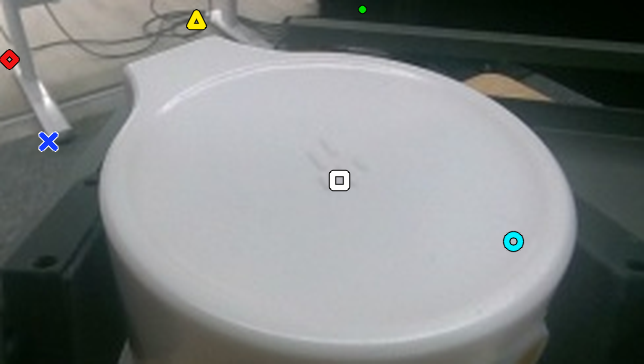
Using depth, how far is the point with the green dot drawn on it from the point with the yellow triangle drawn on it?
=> About 139 cm
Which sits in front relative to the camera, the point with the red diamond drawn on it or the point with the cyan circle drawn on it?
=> The point with the cyan circle drawn on it
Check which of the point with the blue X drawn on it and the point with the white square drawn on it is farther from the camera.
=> The point with the blue X drawn on it
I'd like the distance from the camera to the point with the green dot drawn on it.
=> About 127 cm
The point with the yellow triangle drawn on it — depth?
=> About 246 cm
